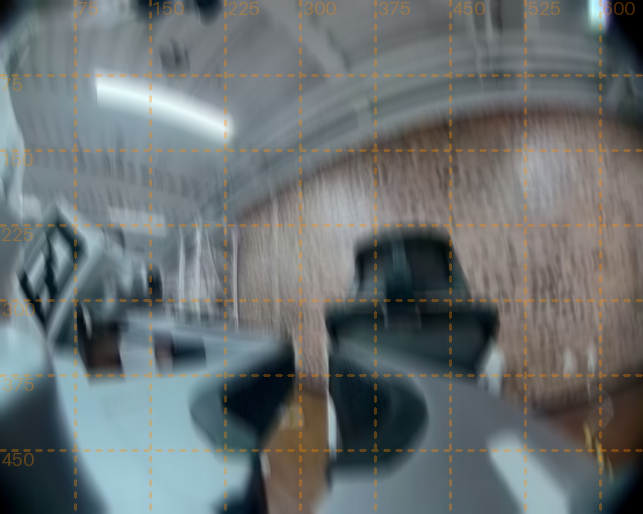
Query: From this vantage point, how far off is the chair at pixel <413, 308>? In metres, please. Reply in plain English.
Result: The chair at pixel <413, 308> is at a depth of 0.37 m.
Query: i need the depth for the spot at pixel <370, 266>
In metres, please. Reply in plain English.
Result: Along the camera's viewing axis, the spot at pixel <370, 266> is 0.50 m out.
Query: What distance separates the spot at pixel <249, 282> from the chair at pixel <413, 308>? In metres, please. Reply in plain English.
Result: Going straight from the spot at pixel <249, 282> to the chair at pixel <413, 308> covers 2.16 m.
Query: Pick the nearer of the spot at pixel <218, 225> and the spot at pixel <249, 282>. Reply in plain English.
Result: Measured from the camera, the closer of the spot at pixel <218, 225> and the spot at pixel <249, 282> is the spot at pixel <249, 282>.
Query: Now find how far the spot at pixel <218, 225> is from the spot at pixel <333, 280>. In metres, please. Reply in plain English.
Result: The vector from the spot at pixel <333, 280> to the spot at pixel <218, 225> has a length of 2.64 m.
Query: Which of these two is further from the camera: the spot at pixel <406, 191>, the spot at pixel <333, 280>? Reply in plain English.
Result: As for the spot at pixel <406, 191> and the spot at pixel <333, 280>, the farther away is the spot at pixel <333, 280>.
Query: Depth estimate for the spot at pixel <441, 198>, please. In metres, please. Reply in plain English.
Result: The depth of the spot at pixel <441, 198> is 1.06 m.
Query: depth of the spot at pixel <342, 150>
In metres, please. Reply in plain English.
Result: Looking through the camera, the spot at pixel <342, 150> is about 1.55 m away.
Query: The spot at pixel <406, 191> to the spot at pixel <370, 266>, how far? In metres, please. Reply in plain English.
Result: The spot at pixel <370, 266> lies at a distance from the spot at pixel <406, 191> of about 1.02 m.
